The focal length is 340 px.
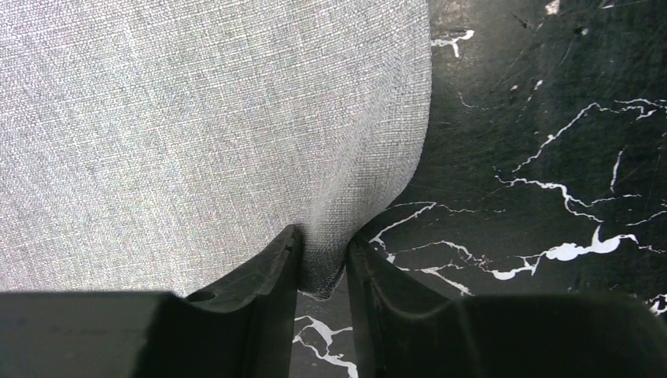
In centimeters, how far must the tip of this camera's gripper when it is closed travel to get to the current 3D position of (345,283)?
3.0

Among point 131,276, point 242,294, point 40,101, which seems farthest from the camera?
point 131,276

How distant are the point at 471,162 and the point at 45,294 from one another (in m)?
0.136

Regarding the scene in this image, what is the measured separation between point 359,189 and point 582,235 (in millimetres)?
97

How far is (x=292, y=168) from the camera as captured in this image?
0.466ft

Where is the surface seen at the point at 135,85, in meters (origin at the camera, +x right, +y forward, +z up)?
(-0.077, 0.135, 0.043)

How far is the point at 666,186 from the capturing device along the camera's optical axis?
0.435ft

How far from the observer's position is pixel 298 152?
139mm

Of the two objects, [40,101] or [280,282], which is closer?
[280,282]

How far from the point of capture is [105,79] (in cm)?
13.5

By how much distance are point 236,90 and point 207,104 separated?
0.013 metres

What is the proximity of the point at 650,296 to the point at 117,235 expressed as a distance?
0.807ft

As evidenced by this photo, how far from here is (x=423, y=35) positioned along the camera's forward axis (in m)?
0.121

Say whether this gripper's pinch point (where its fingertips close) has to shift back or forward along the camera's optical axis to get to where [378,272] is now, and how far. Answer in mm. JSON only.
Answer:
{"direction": "back", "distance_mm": 57}

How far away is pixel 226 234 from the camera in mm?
157

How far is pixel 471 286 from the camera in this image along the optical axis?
15.5cm

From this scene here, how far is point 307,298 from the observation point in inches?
6.54

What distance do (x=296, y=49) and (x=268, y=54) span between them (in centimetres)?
1.1

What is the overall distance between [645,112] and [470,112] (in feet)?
0.207

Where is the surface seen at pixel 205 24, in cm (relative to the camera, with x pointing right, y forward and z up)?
(-4.5, 12.4, 6.2)

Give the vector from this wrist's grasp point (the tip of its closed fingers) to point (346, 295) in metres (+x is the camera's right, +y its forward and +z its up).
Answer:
(0.012, 0.013, -0.032)

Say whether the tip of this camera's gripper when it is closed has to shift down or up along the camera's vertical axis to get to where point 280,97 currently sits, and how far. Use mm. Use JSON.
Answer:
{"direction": "up", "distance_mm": 55}

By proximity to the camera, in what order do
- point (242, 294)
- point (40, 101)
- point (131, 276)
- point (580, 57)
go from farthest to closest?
point (131, 276), point (40, 101), point (580, 57), point (242, 294)

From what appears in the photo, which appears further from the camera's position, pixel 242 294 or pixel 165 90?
pixel 165 90

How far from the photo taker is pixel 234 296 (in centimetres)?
7.5

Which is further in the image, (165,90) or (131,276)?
(131,276)

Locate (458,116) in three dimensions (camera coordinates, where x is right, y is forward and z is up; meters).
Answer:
(0.051, 0.131, 0.029)
